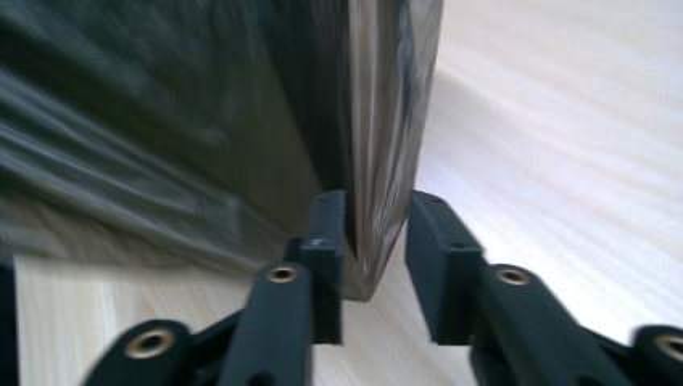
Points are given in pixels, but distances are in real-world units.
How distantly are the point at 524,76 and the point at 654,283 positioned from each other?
17.6cm

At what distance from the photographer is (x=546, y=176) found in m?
0.220

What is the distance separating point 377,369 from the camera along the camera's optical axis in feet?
0.560

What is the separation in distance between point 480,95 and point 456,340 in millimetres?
239

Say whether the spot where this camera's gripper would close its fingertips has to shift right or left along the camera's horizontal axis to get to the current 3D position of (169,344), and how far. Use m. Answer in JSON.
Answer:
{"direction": "left", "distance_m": 0.037}

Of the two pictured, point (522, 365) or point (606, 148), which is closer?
point (522, 365)

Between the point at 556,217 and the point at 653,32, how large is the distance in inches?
8.30

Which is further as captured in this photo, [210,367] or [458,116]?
[458,116]

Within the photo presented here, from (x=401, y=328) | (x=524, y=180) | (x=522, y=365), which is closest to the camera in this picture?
(x=522, y=365)

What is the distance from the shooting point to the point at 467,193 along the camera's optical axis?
22.2cm

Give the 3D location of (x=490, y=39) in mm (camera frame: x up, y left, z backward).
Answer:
(140, -136, -314)

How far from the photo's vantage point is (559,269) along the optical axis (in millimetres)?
184

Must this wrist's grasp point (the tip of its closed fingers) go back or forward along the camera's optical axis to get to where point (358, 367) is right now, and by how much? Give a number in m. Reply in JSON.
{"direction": "forward", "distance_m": 0.060}

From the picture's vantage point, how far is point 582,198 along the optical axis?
207 mm

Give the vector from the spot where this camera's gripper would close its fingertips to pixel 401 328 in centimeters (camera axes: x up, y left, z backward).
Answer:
(-6.1, -2.3, -6.7)

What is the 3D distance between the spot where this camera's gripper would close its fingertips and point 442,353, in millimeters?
99

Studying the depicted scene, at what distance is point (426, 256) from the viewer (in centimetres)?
8.8

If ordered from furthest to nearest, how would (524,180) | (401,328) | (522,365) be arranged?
(524,180) → (401,328) → (522,365)

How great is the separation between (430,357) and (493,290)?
12.2 centimetres

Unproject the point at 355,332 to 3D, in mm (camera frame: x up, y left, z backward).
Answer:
(-72, -8, -183)

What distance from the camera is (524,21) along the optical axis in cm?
32.2

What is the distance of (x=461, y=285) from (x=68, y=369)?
0.233 meters

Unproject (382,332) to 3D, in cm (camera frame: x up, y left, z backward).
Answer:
(-7.2, -2.2, -18.1)

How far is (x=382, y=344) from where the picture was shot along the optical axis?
17.7 cm

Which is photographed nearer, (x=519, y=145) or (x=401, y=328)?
(x=401, y=328)

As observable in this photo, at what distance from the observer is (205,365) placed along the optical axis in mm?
62

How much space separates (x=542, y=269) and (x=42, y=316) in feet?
0.991
